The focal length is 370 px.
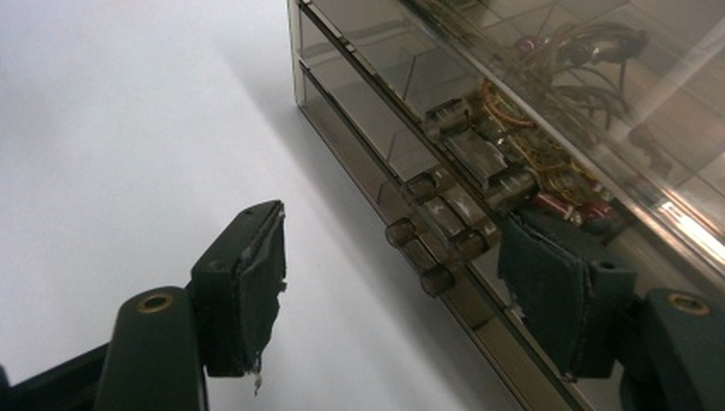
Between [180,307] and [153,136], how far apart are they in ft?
0.557

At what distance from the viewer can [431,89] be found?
4.47 inches

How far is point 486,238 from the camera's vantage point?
0.121 m

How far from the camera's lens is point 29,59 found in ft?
0.741

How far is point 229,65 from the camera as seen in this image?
0.763 ft

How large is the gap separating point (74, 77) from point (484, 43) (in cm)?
24.2

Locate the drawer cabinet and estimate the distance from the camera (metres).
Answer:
(515,129), 0.094 metres

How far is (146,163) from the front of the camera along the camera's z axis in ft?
0.634

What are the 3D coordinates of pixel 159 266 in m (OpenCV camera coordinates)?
(-0.091, 0.028, 0.167)

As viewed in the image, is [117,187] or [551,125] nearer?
[551,125]

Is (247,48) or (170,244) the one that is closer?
(170,244)

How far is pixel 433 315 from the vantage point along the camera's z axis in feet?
0.539

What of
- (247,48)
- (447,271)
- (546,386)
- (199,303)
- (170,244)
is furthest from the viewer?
(247,48)

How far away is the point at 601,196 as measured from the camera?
8.3 cm

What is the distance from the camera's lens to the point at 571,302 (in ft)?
0.230

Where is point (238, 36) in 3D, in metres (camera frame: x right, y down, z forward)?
(-0.082, -0.112, 0.246)

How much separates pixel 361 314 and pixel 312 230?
4.6cm

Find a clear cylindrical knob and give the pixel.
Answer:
[428,182]

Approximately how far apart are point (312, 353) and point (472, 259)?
0.078 meters
